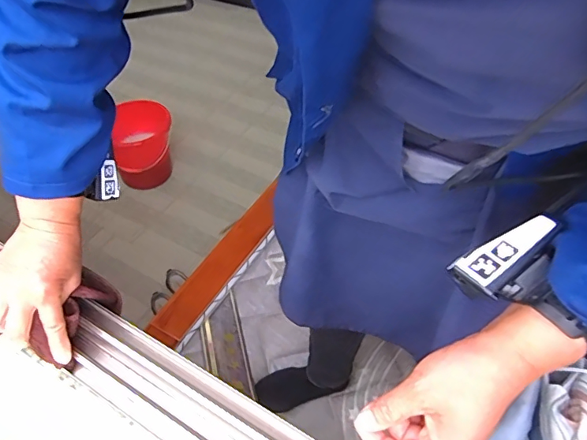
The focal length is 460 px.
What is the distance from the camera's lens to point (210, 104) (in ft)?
7.30

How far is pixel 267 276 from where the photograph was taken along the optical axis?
1.14 meters

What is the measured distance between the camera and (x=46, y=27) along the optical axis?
0.31 metres

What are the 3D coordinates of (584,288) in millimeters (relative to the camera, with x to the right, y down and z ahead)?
(163, 41, 293)

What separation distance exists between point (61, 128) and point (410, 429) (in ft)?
1.15

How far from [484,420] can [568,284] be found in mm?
96

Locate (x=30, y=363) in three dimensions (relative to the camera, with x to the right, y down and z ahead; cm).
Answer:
(-25.7, 13.9, 40.9)

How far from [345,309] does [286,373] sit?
41.0cm

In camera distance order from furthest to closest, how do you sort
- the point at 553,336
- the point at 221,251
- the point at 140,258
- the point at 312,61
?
the point at 140,258 → the point at 221,251 → the point at 553,336 → the point at 312,61

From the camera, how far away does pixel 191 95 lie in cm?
217.5

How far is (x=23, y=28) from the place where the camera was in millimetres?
311

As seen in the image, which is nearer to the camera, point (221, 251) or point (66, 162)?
point (66, 162)

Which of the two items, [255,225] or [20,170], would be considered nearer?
[20,170]

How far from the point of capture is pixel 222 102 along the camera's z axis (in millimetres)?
2262

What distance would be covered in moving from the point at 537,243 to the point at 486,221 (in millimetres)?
104

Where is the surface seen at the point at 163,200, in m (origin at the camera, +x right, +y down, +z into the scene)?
(-0.561, -0.080, 1.936)

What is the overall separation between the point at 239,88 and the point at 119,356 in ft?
6.65

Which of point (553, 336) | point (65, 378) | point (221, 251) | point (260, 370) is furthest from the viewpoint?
point (221, 251)

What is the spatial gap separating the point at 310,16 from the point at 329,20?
0.01m

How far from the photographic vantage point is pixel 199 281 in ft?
3.58

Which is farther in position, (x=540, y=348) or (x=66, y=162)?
(x=66, y=162)

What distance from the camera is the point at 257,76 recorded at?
94.52 inches

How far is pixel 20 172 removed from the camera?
0.36m
